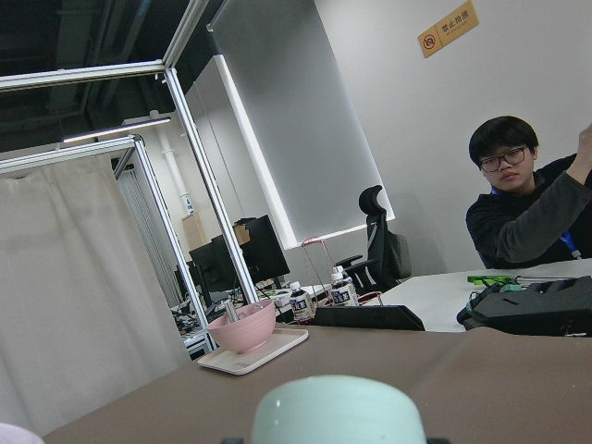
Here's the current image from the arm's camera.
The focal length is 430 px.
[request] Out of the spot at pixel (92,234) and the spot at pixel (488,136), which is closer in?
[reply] The spot at pixel (488,136).
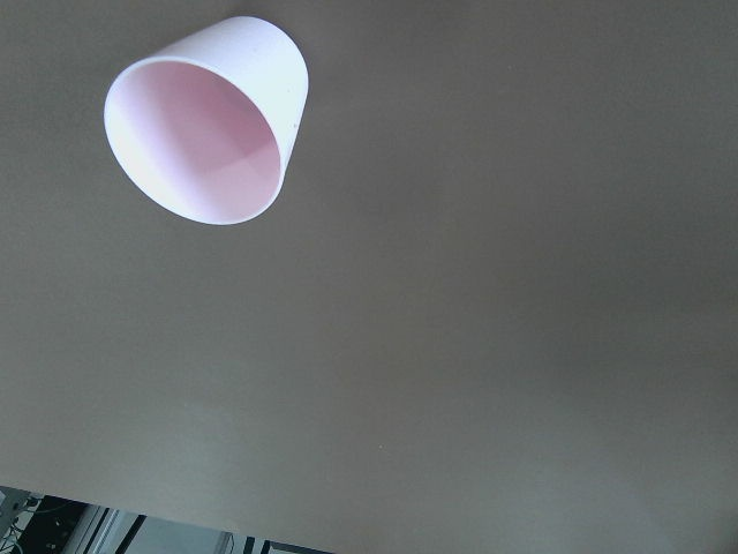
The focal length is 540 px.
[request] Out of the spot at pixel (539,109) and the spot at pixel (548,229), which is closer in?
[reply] The spot at pixel (539,109).
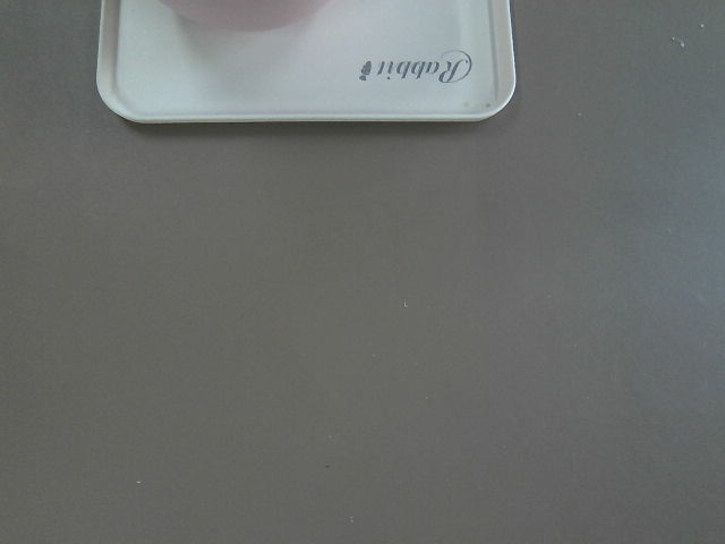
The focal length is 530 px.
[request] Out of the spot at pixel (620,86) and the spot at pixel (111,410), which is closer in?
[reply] The spot at pixel (111,410).
